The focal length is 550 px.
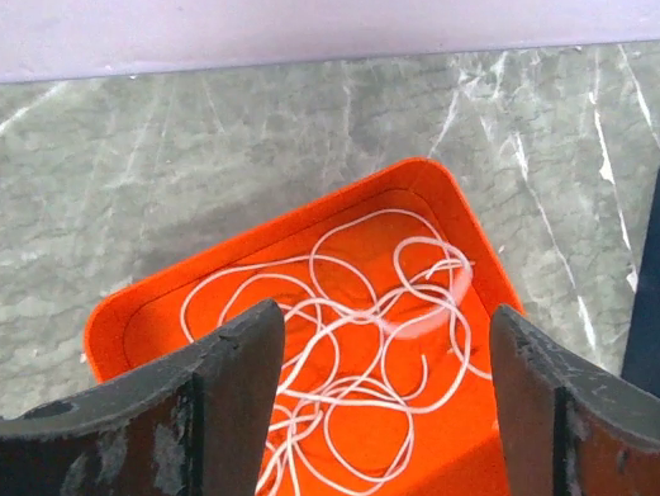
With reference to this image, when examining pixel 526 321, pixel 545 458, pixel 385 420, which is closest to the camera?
pixel 545 458

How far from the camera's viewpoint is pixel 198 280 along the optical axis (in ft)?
1.002

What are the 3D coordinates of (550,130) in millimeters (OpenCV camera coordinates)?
(142, -76, 337)

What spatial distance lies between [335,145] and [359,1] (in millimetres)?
80

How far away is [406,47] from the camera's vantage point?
33.8 centimetres

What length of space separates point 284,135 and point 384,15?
0.089m

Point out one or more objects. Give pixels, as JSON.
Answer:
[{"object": "orange tray", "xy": [126, 320]}]

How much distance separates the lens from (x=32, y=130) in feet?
1.060

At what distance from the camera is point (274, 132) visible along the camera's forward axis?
32.9cm

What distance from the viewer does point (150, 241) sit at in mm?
313

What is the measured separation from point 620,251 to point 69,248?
0.320m

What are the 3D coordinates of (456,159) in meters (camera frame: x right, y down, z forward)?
(0.078, -0.055, 0.330)

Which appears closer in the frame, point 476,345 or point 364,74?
point 476,345

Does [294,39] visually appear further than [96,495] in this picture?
Yes

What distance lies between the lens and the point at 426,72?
341 millimetres

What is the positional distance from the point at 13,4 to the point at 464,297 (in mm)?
268

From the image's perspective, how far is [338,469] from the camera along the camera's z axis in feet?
0.951

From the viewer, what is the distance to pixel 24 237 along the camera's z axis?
12.26 inches
